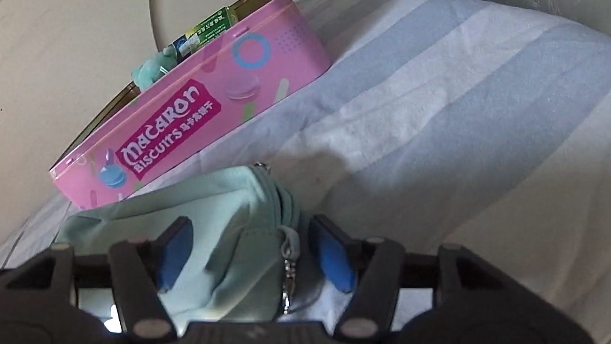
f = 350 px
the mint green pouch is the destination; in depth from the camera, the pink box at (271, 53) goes closer
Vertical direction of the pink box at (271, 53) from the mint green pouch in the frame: up
